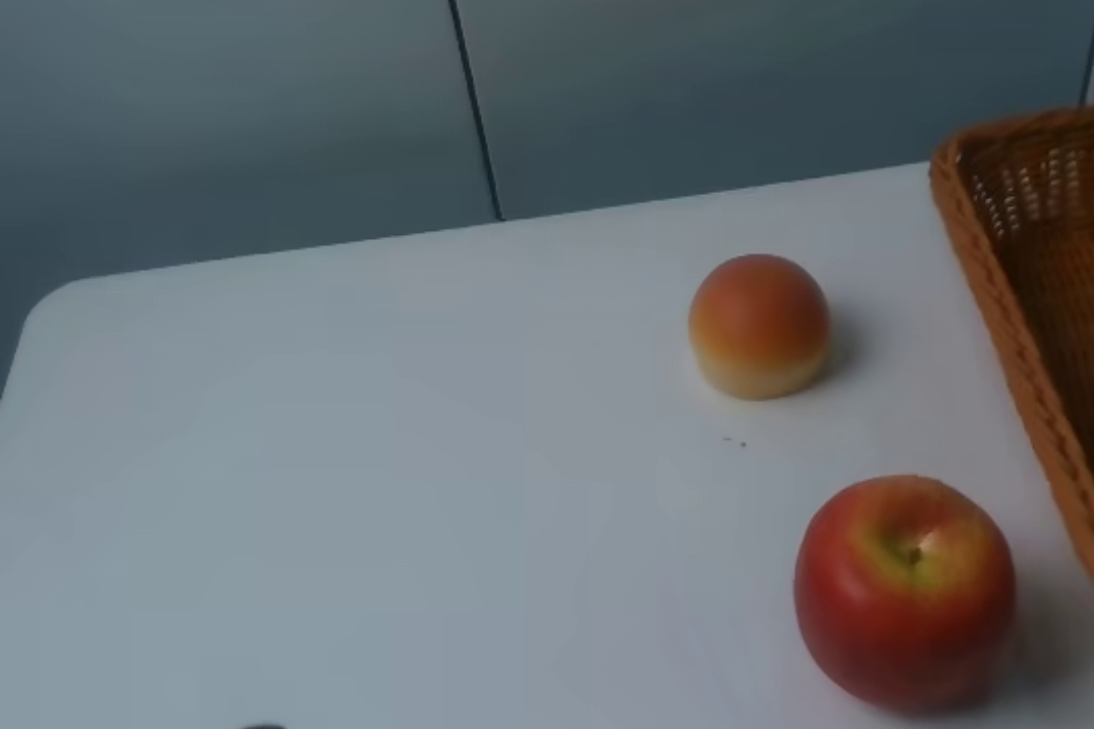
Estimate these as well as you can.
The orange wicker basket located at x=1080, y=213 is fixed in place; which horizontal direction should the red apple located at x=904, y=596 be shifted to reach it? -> right
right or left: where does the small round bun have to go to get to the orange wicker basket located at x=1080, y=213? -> right
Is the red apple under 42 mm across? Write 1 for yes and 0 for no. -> 0
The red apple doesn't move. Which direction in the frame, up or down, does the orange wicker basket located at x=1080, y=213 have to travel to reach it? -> down
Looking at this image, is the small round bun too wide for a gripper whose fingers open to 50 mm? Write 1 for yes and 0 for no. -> 1
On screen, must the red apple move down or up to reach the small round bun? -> up
